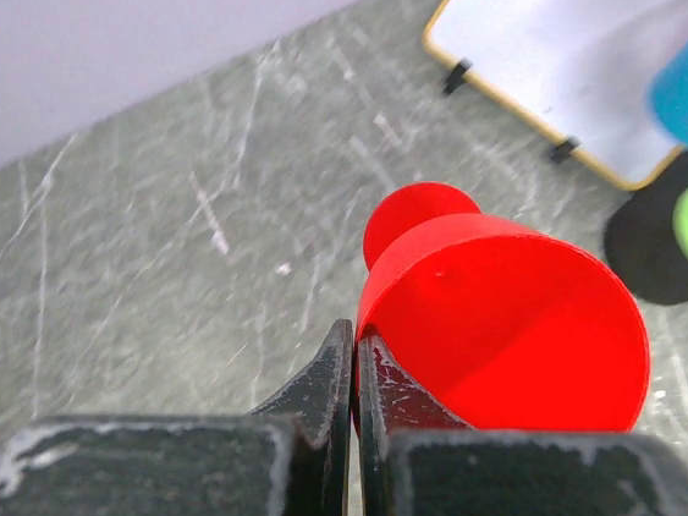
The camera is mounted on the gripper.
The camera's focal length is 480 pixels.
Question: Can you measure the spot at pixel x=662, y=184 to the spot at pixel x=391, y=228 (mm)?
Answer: 395 mm

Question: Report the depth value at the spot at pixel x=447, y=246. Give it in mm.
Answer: 128 mm

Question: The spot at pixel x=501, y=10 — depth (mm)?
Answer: 518 mm

